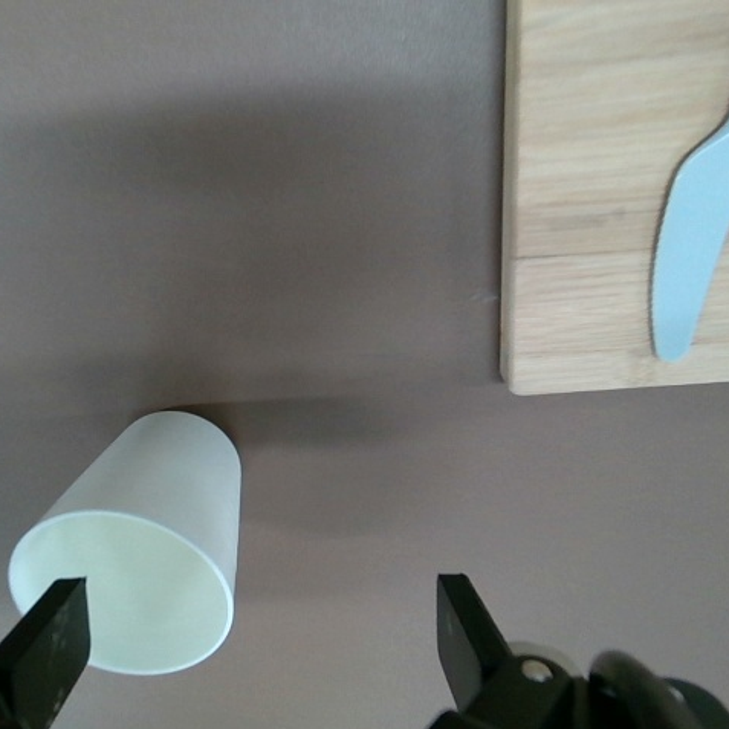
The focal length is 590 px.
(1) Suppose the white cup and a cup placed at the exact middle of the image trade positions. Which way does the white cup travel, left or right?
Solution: right
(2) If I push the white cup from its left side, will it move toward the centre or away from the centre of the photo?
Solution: toward the centre
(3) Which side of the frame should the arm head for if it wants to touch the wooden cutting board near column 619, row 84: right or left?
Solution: right
